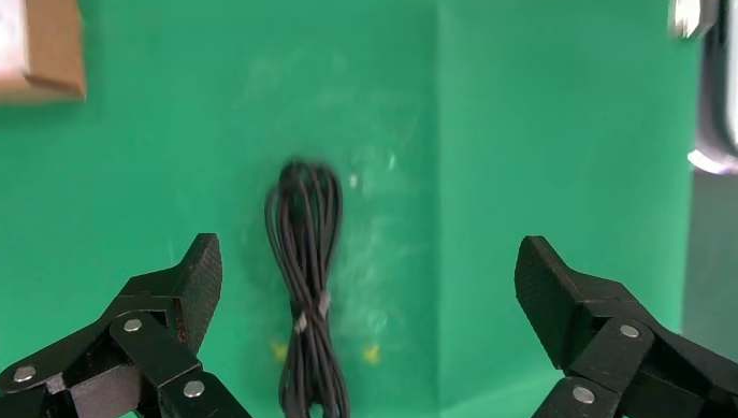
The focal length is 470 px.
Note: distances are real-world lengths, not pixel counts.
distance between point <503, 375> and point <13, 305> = 13.6 inches.
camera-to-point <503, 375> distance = 12.1 inches.
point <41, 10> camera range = 10.9 inches.
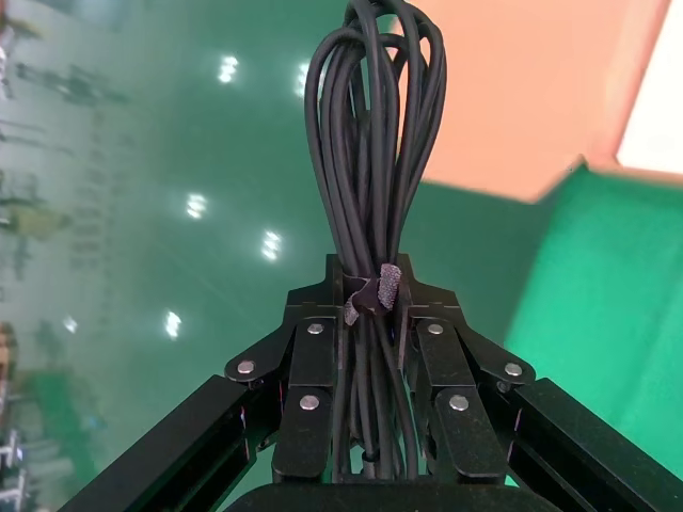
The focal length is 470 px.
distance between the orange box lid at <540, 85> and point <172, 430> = 16.2 inches.
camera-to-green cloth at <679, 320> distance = 13.9 inches.
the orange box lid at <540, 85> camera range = 15.7 inches.
